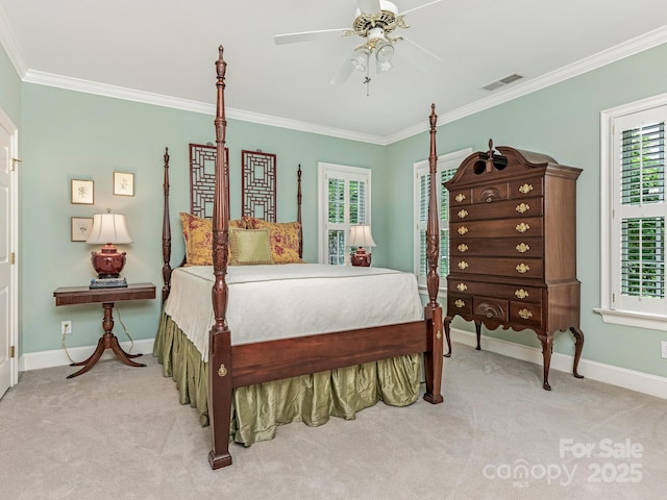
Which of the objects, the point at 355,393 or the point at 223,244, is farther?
the point at 355,393

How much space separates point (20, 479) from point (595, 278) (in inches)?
153

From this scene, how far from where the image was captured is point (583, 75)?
3.29 m

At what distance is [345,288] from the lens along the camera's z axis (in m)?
2.47

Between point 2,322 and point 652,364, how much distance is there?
4.70 metres

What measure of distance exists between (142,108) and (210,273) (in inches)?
84.3

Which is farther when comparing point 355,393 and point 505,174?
point 505,174

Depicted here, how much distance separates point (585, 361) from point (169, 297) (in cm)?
366

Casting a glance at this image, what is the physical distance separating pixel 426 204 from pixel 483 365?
2.08 meters

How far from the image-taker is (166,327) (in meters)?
3.62

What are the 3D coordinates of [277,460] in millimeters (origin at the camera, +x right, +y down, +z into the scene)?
(-278, 1052, 1995)

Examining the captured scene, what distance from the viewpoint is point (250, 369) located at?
2084mm

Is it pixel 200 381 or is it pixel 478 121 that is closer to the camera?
pixel 200 381

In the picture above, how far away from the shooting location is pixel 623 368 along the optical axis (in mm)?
3047

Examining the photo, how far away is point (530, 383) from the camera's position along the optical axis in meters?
3.12

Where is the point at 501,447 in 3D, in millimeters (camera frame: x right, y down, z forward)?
(890, 1044, 2117)

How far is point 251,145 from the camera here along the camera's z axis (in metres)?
4.55

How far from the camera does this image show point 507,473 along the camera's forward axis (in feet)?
6.17

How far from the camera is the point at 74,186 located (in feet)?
11.9

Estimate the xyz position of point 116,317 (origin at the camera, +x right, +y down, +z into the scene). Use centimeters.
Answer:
(-208, 64, 383)

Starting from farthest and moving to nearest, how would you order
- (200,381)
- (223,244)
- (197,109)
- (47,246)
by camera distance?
(197,109), (47,246), (200,381), (223,244)

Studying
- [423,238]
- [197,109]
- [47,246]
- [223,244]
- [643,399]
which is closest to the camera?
[223,244]

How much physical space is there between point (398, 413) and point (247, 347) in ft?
3.69
